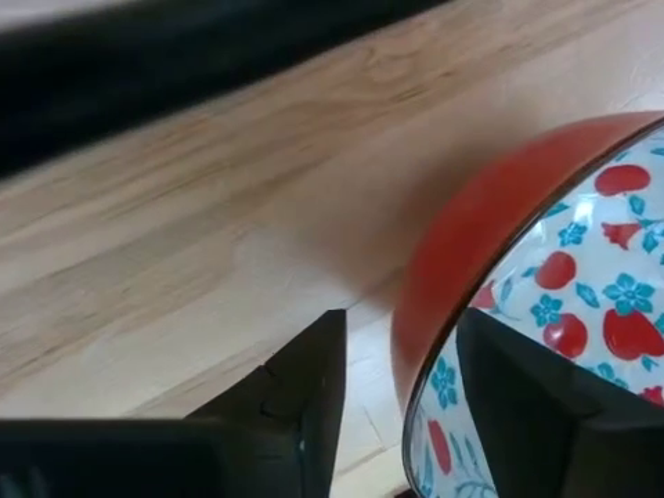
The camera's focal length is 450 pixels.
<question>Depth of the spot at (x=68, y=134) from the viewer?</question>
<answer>approx. 91 mm</answer>
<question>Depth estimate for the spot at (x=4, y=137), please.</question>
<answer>approx. 88 mm</answer>
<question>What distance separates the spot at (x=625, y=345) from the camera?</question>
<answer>approx. 129 mm</answer>
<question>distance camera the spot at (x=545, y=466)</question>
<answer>approx. 64 mm</answer>
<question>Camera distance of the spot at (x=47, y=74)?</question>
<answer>approx. 85 mm</answer>
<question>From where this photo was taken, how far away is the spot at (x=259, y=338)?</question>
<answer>approx. 133 mm</answer>
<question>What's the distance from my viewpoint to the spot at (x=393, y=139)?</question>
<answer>approx. 116 mm</answer>
